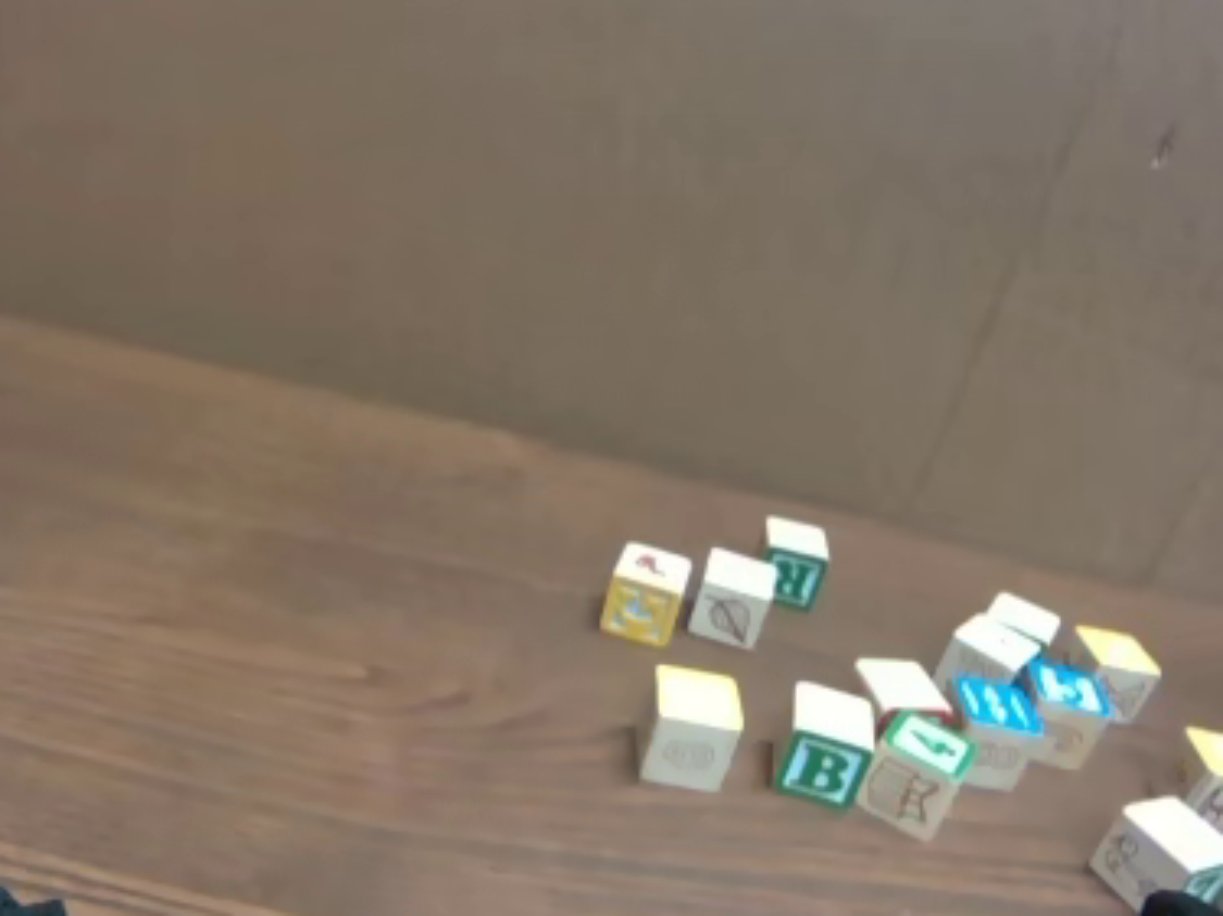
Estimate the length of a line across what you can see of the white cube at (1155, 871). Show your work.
Physical size ≈ 3.9 cm
Endpoints: (1128, 903), (1200, 819)
Apparent size = sqrt((1200 - 1128)^2 + (903 - 819)^2) = 111 px
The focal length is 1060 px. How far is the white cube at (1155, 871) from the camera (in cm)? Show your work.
Distance from the camera = focal length * physical size / apparent size = 1060 * 3.9 / 111 = 37.2 cm
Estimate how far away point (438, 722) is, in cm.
38.5
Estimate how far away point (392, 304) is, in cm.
62.8
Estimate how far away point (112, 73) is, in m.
0.596
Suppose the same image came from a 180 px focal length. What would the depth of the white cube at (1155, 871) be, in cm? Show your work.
Distance from the camera = focal length * physical size / apparent size = 180 * 3.9 / 111 = 6.3 cm
